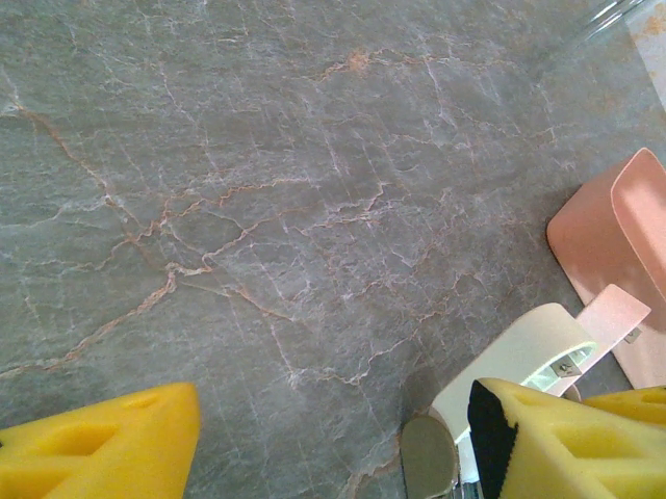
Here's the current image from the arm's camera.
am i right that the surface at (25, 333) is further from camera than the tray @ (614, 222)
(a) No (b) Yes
(a)

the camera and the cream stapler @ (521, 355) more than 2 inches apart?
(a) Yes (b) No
(a)

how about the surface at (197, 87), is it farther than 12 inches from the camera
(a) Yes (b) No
(b)

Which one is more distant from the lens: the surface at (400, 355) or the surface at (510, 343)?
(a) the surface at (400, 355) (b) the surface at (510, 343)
(a)

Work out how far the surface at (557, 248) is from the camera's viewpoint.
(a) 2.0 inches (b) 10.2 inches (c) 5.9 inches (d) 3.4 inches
(b)

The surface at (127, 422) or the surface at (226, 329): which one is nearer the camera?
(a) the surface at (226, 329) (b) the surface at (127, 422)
(b)

